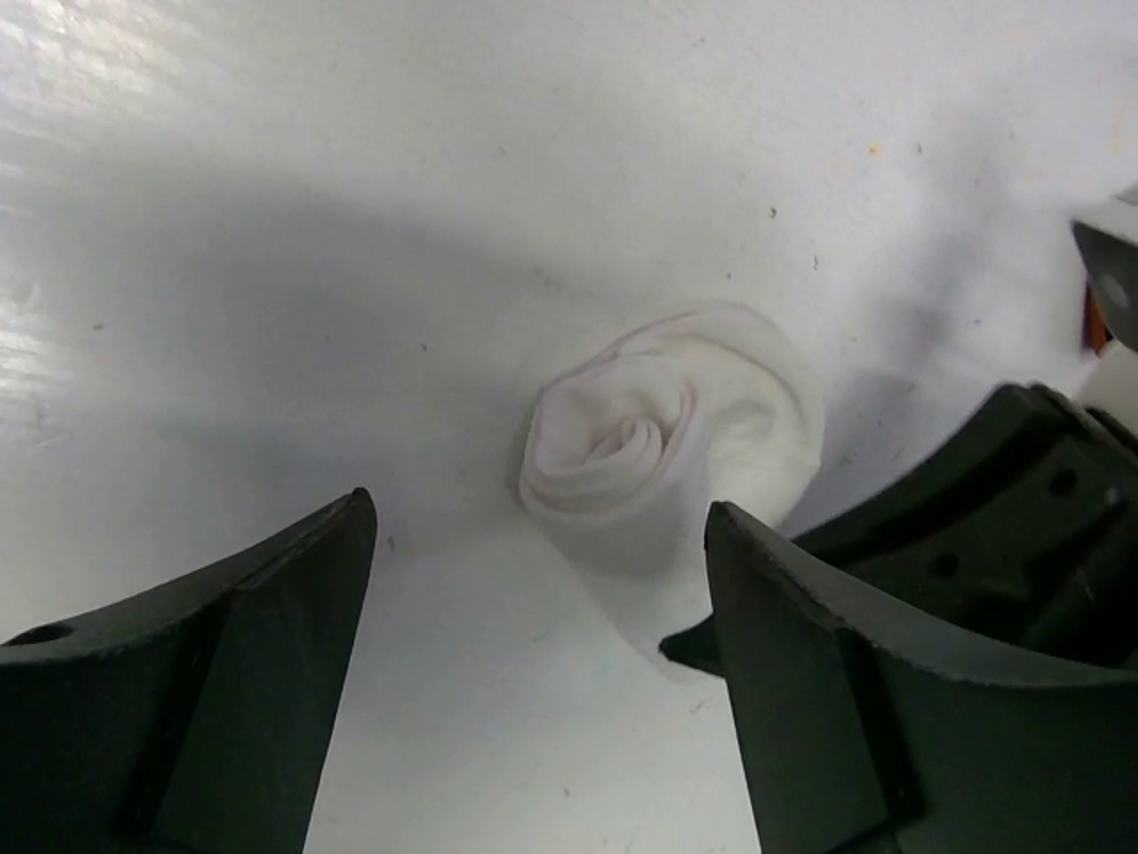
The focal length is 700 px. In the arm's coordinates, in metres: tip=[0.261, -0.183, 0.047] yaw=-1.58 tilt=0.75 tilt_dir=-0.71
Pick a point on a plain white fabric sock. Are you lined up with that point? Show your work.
Plain white fabric sock: pixel (697, 410)
Where the gripper would land if lowered vertically: (466, 455)
Offset right in the image: about 0.061 m
Offset up in the image: about 0.009 m
Image right, in the arm's axes = (cos(yaw), sin(yaw)) = (cos(-1.58), sin(-1.58)) = (-0.009, -1.000)
Image up, in the arm's axes = (-sin(yaw), cos(yaw)) = (1.000, -0.009)
Move = offset right * image right + offset up * image up = 0.061 * (-0.009, -1.000) + 0.009 * (1.000, -0.009) = (0.008, -0.061) m
New position = tip + move = (0.261, -0.183) + (0.008, -0.061) = (0.269, -0.244) m
Distance to move = sqrt(0.008^2 + (-0.061)^2) = 0.062 m
Lined up (within 0.02 m)? 0.062 >= 0.02, so no
